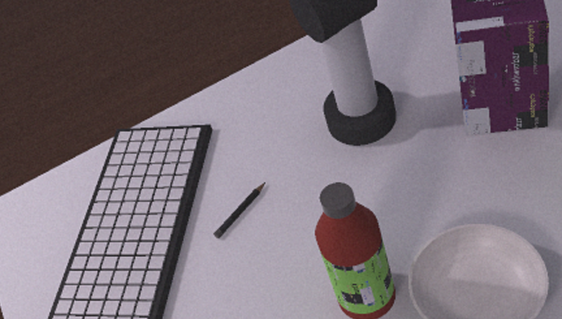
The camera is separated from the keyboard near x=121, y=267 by 36.4 inches.
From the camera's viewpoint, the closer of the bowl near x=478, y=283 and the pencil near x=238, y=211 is the bowl.
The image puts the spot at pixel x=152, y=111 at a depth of 82.3 inches.
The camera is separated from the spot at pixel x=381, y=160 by 37.8 inches.
